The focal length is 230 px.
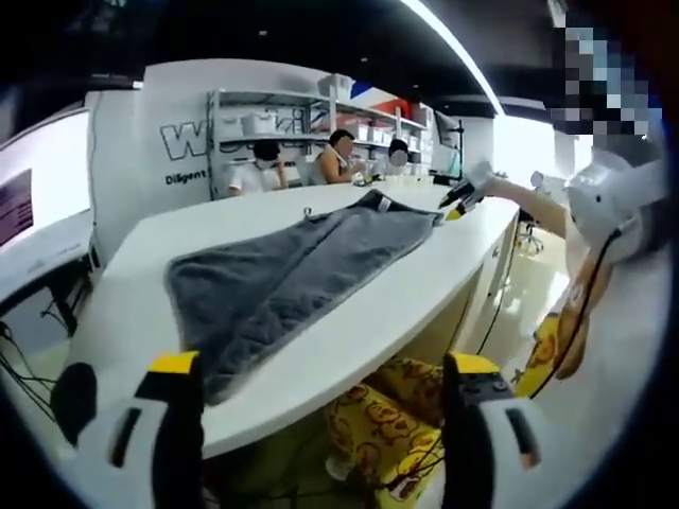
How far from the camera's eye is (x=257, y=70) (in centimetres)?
222.7

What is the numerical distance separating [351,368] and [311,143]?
11.103ft

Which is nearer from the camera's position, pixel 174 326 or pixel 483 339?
pixel 174 326

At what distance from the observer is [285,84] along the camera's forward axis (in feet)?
8.497

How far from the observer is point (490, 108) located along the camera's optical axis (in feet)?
13.081

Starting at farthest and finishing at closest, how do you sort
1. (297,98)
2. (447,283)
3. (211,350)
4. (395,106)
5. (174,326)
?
(395,106) > (297,98) > (447,283) > (174,326) > (211,350)

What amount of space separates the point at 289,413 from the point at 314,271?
0.215 meters

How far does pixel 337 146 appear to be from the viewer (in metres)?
2.526

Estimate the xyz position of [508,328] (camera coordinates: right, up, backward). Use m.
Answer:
(1.335, -0.570, -1.265)

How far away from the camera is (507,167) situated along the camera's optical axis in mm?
4232

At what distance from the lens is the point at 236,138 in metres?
2.175

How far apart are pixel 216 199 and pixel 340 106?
7.771 feet

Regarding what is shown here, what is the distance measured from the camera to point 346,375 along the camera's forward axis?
16.8 cm

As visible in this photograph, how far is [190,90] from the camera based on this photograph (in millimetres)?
1767

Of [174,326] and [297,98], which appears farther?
[297,98]

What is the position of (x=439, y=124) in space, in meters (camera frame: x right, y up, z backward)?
(1.111, 1.384, -1.899)

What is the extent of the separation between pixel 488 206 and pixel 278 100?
9.194 feet

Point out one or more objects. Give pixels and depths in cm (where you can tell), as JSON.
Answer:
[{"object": "white sleeve", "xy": [610, 196]}, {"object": "white counter", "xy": [138, 318]}, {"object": "grey towel", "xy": [286, 281], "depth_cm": 30.0}]
